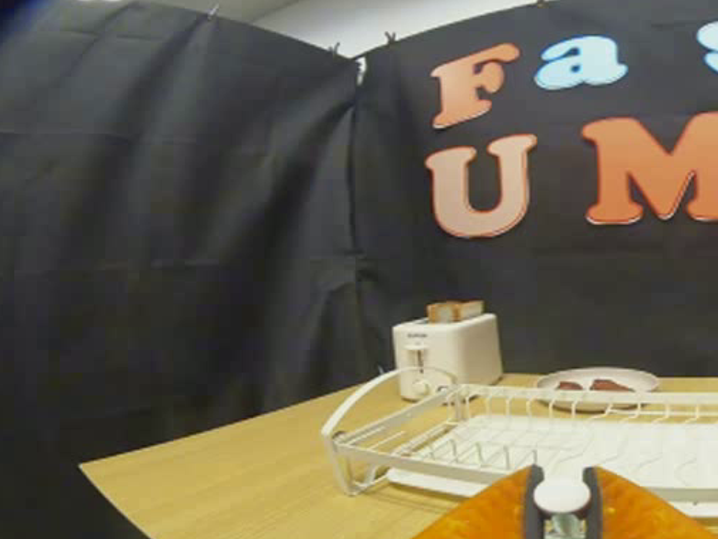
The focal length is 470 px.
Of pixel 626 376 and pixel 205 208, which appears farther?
pixel 205 208

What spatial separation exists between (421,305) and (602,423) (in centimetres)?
65.4

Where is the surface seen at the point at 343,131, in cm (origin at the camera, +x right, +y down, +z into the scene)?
(-7.1, -44.5, 129.7)

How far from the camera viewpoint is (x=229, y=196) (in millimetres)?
1088

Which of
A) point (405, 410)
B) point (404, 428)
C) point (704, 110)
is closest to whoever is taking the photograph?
point (405, 410)

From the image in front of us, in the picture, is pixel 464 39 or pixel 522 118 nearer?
pixel 522 118

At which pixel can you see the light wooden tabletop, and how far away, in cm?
(225, 507), 39.8 cm

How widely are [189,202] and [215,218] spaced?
78 mm

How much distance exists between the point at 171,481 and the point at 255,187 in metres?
0.82

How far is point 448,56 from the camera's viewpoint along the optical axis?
1.14 metres

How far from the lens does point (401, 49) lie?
4.162 feet

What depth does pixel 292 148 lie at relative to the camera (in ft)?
3.94

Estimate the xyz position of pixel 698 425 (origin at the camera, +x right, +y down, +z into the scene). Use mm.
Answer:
(390, 217, 414)

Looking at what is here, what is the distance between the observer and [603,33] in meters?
0.84

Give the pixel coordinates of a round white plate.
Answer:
(599, 381)

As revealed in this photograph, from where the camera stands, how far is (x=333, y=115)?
1290mm

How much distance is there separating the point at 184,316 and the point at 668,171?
1.06 m

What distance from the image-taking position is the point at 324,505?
1.287ft

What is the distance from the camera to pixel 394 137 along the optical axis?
1.23 meters
